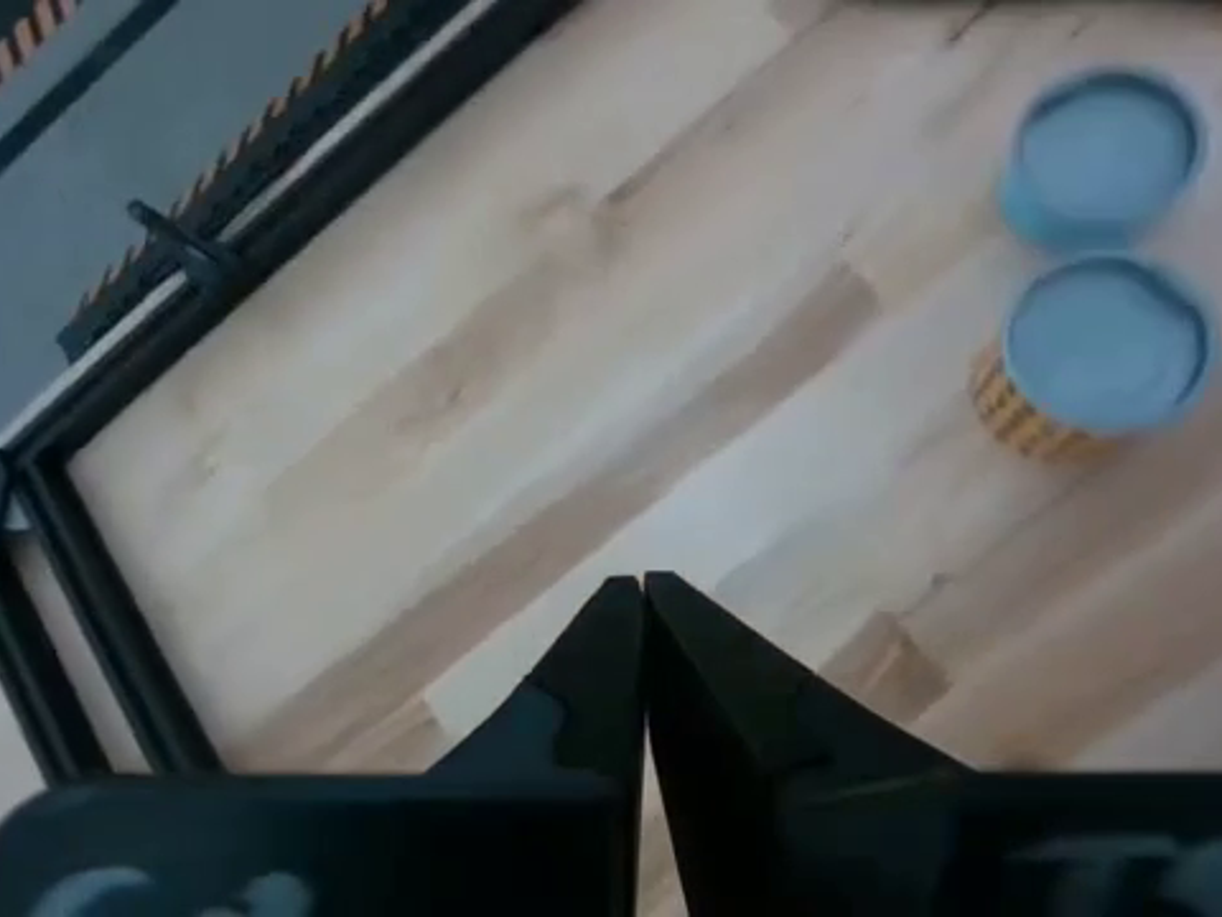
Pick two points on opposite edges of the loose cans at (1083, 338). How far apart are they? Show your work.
Physical size: about 6.3 cm
Edges: (1056, 269), (1123, 437)
Apparent size = sqrt((1123 - 1056)^2 + (437 - 269)^2) = 181 px
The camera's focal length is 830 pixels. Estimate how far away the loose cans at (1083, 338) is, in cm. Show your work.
Distance = focal length * physical size / apparent size = 830 * 6.3 / 181 = 28.9 cm
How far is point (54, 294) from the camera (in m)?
1.704
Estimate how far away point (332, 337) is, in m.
0.428
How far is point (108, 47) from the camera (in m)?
1.780
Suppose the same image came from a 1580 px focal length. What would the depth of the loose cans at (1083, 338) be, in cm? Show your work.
Distance = focal length * physical size / apparent size = 1580 * 6.3 / 181 = 55.0 cm
